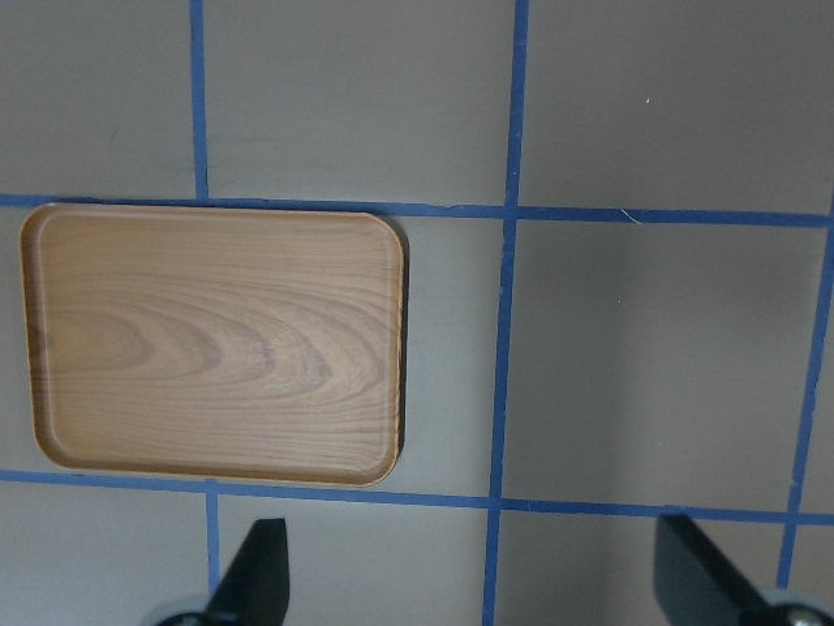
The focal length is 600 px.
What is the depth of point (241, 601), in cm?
11.3
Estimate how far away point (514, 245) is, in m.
0.465
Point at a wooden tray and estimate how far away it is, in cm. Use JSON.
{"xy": [213, 342], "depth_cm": 49.2}
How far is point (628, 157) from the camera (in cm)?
44.9
